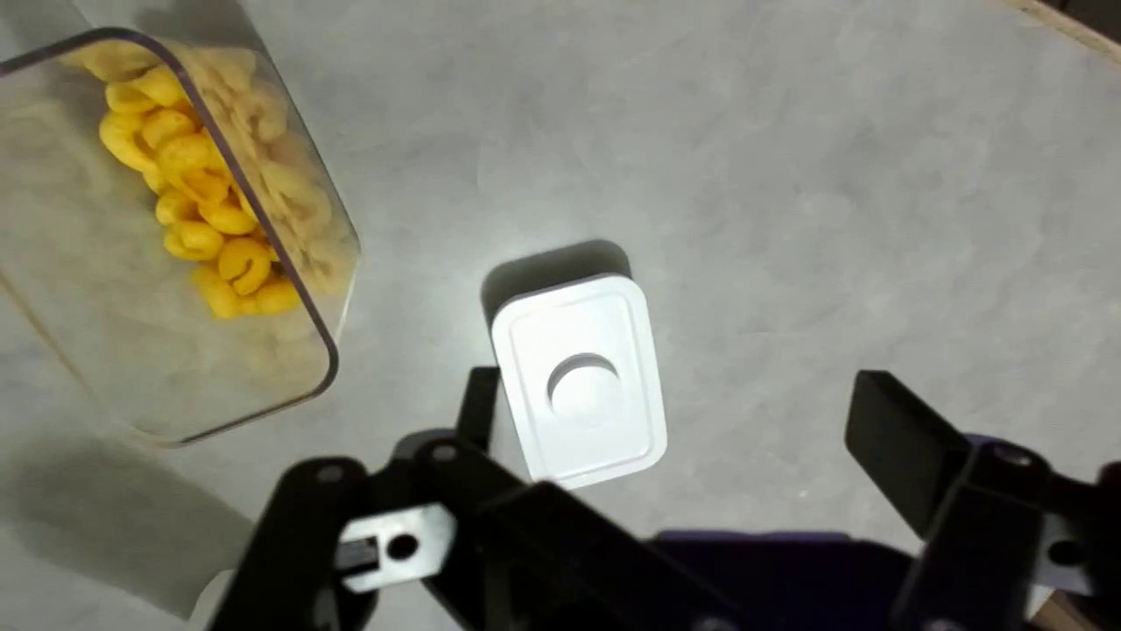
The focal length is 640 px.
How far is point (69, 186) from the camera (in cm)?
37.6
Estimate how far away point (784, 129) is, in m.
0.428
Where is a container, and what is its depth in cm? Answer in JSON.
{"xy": [185, 373], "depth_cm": 43.2}
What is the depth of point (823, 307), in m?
0.491
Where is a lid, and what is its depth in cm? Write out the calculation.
Location: (570, 331)
Edges: (508, 402), (656, 364)
Span in pixels = √((656 − 508)² + (402 − 364)²) = 153 px
Real span ≈ 11.2 cm
Depth = focal length × real span / span in pixels = 640 × 11.2 / 153 = 46.8 cm
